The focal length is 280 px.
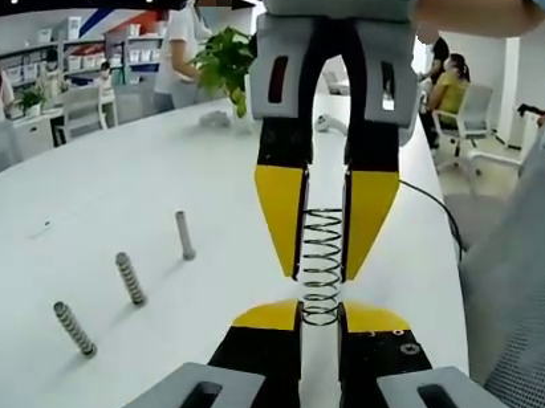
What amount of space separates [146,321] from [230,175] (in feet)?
1.156

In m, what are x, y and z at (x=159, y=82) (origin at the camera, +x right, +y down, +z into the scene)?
(-0.687, -0.673, 1.436)

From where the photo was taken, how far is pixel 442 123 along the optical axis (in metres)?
2.523

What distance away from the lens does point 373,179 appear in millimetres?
107

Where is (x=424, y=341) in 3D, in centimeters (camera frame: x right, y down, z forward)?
(12.2, 12.2, 19.2)

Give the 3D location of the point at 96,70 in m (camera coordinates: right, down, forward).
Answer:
(-3.457, -2.287, 4.064)

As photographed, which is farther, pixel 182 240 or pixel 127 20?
pixel 127 20

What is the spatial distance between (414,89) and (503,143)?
4.854m

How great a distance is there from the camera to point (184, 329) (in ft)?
0.738

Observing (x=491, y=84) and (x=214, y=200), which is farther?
(x=491, y=84)

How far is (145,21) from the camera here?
4756mm

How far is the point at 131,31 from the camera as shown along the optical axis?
15.138 ft

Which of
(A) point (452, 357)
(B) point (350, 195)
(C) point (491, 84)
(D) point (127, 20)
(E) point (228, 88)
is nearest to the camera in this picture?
(B) point (350, 195)

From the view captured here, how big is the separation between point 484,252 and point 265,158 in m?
0.269

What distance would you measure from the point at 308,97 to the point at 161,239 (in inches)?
11.73

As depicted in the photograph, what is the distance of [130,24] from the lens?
4554 millimetres

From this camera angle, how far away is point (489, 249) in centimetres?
23.0

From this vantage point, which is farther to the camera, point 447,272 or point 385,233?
point 385,233

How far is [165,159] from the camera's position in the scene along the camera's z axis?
25.18 inches

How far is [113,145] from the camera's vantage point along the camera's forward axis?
0.795 m

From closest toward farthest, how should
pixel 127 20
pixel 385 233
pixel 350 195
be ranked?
1. pixel 350 195
2. pixel 385 233
3. pixel 127 20

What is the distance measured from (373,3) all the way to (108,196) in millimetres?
517

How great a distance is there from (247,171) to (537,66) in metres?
4.746
